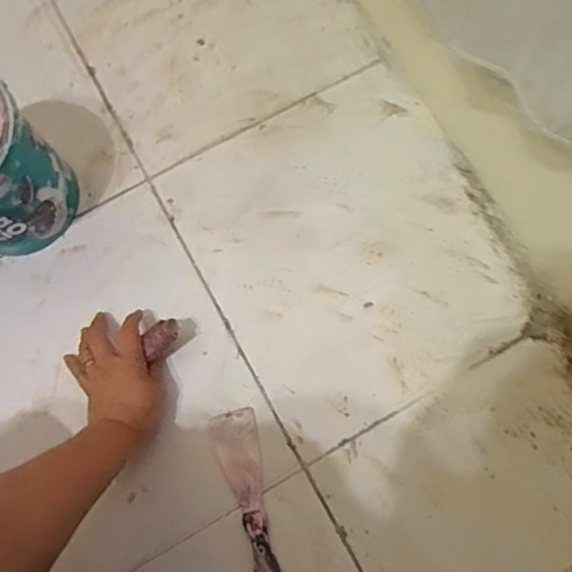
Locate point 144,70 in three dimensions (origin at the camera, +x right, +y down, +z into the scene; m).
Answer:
(-0.180, -0.279, 0.719)

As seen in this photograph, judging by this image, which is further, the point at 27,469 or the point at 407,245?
the point at 407,245

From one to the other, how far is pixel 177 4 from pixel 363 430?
0.60m

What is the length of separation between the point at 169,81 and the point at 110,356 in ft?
1.21

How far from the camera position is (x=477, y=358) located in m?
0.55

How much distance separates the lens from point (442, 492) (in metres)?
0.53

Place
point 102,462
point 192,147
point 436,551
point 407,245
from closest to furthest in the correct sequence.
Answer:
point 102,462
point 436,551
point 407,245
point 192,147

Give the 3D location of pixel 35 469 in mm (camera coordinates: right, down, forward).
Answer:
(-191, 144, 421)

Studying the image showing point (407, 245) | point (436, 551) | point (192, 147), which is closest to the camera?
point (436, 551)

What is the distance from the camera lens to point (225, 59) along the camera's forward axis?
712mm

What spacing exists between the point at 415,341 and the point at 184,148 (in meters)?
0.37

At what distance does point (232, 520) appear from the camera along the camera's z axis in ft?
1.77

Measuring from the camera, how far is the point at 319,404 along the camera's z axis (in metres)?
0.57

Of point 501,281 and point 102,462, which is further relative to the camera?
point 501,281

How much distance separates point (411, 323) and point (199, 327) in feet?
0.79

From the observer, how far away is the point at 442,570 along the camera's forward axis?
20.09 inches

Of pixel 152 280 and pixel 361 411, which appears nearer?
pixel 361 411

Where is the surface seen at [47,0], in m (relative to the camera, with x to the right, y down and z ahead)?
(-0.316, -0.383, 0.761)

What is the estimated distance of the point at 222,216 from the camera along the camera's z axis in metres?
0.64

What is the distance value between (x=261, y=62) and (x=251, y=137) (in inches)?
4.45

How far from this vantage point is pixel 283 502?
0.54 metres

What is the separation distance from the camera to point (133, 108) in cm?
70.3

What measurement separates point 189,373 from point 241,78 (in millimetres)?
385
